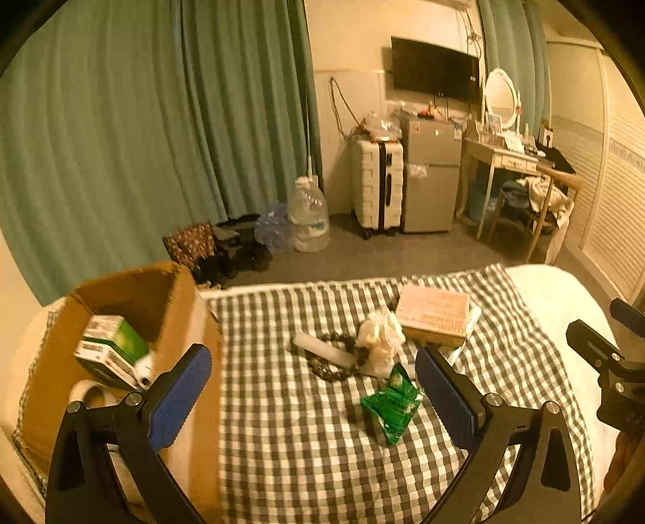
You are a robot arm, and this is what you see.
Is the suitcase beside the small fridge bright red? No, it's white.
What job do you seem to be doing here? I seem to be sorting small items between the bed and an open box.
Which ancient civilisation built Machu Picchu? Machu Picchu was built by the Inca.
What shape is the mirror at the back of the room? The mirror is oval.
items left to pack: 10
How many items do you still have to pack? 10 items
depth of the green-and-white carton @ (115, 349)
Give it in mm. approx. 234 millimetres
Range to the green packet @ (391, 405)? Give it in mm. approx. 222 millimetres
